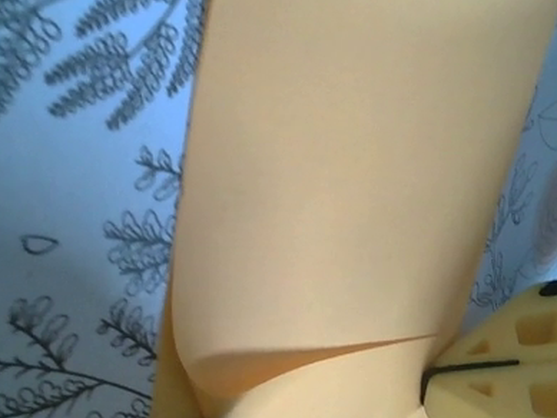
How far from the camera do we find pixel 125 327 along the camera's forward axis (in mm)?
73

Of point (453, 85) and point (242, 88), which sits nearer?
point (242, 88)

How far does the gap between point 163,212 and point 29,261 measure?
19 mm

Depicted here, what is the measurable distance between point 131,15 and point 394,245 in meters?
0.072

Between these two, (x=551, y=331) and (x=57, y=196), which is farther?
(x=551, y=331)

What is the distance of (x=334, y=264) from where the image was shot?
10.4 cm

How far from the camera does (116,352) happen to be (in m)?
0.073

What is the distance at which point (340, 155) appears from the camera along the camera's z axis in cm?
9.7

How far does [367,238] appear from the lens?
109 millimetres

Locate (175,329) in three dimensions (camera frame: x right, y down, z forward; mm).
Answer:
(-15, 18, 81)

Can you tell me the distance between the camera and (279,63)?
0.083 m

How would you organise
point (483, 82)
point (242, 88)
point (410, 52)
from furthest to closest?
point (483, 82), point (410, 52), point (242, 88)

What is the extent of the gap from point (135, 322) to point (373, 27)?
0.061 metres

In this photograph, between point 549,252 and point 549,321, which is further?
point 549,252

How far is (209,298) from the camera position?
0.084 metres

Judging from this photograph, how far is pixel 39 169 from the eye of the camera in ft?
0.197

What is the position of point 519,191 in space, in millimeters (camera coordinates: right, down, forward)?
(65, -5, 161)

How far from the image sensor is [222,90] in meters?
0.077

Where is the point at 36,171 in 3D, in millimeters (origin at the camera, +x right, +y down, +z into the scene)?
(-27, -4, 60)

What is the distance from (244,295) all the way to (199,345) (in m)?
0.011

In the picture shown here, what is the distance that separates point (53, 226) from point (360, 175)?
57 mm

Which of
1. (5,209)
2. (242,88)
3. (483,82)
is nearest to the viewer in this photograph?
(5,209)

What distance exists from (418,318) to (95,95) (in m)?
0.096
